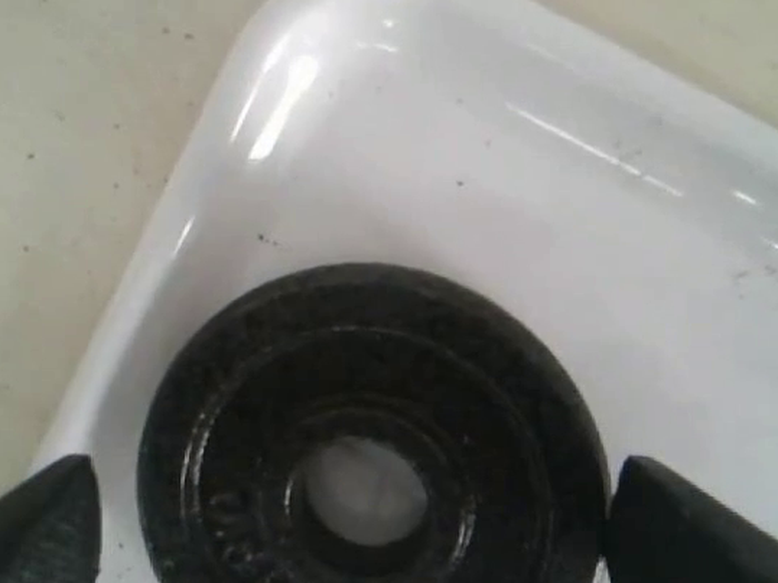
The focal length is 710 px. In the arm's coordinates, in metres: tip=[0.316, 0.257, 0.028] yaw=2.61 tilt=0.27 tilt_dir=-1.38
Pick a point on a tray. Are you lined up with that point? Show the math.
Tray: pixel (481, 188)
Where the gripper would land: (371, 477)
Error right in the picture: about 0.017 m
Error up in the picture: about 0.054 m
Picture right, in the arm's axes = (cos(yaw), sin(yaw)) = (cos(2.61), sin(2.61)) = (-0.862, 0.507)
Picture up, in the arm's axes = (-sin(yaw), cos(yaw)) = (-0.507, -0.862)
Move = error right * picture right + error up * picture up = 0.017 * (-0.862, 0.507) + 0.054 * (-0.507, -0.862) = (-0.042, -0.038) m
Goal = tip + move = (0.316, 0.257) + (-0.042, -0.038) = (0.274, 0.219) m
Distance to move = sqrt((-0.042)^2 + (-0.038)^2) = 0.057 m
Lined up (within 0.02 m)? 0.057 >= 0.02, so no
